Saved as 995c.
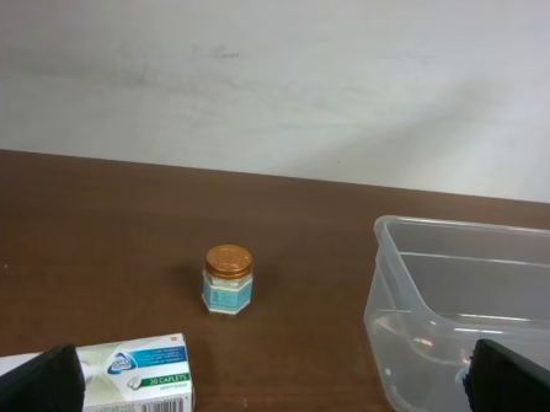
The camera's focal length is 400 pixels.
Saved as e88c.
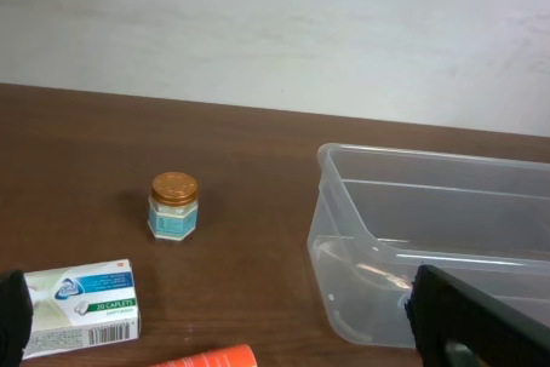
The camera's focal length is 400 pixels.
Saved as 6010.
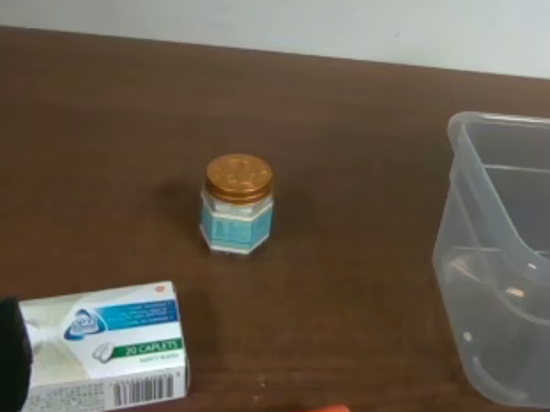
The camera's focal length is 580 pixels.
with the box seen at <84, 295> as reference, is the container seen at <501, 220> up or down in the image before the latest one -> up
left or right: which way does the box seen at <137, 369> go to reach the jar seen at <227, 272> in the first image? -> right
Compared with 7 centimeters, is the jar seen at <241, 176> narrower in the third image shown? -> yes
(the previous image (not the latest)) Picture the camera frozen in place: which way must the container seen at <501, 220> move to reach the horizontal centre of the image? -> left
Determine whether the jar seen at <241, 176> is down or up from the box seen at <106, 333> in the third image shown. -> up
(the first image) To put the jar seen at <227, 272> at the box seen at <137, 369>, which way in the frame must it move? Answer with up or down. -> down
